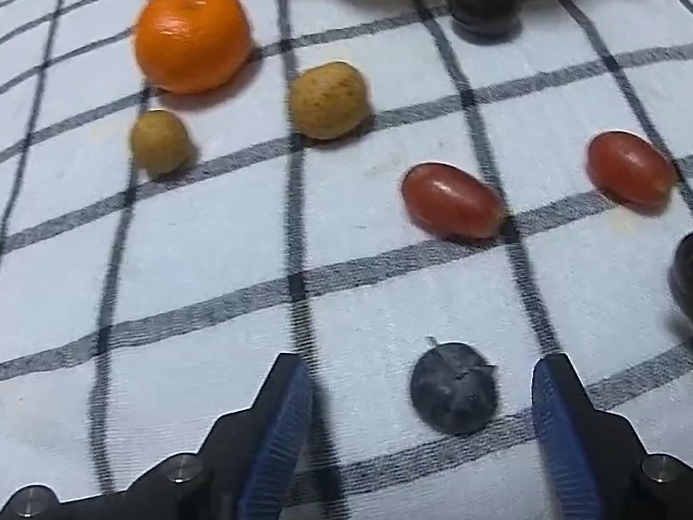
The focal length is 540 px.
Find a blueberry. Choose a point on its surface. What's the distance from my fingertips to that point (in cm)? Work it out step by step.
Where the fingertips would meet: pixel (419, 368), depth ≈ 13.1 cm
Blueberry: pixel (454, 382), depth ≈ 12.0 cm
Forward = object depth - fingertip depth = 12.0 - 13.1 = -1.1 cm
Right of the fingertips ≈ 0.8 cm
Down from the fingertips ≈ 0.1 cm
Total distance = √(forward² + right² + down²) = √((-1.1)² + 0.8² + 0.1²) = 1.4 cm
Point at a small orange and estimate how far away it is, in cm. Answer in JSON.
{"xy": [190, 32], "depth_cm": 17.1}
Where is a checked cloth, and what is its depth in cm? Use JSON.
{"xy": [39, 314], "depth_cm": 14.4}
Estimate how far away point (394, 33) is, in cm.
20.7
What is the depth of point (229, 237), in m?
0.158
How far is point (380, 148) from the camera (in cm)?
17.4
